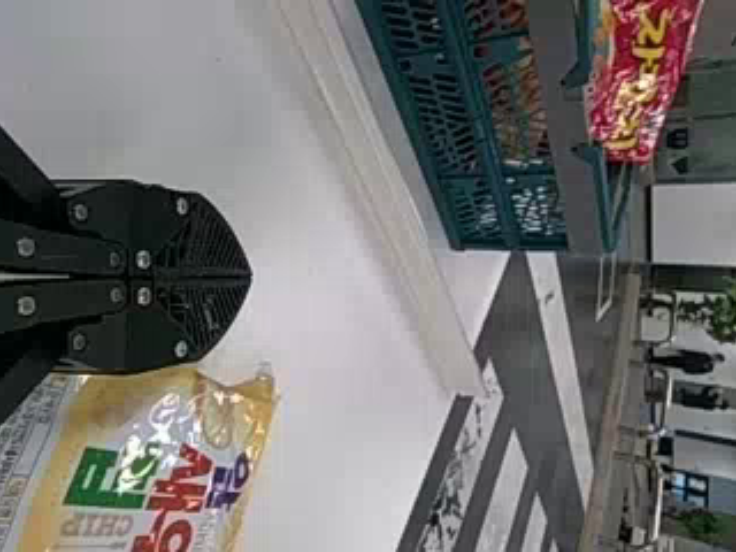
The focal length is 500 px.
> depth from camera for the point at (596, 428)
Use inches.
Roughly 230 inches.
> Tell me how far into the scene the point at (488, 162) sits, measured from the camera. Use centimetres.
The depth is 42 centimetres.
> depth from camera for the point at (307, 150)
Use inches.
It's roughly 13 inches from the lens.
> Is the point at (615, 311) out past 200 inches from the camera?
yep
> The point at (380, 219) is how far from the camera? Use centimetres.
Around 39 centimetres.
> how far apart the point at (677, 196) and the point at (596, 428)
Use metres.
Roughly 5.17 metres.
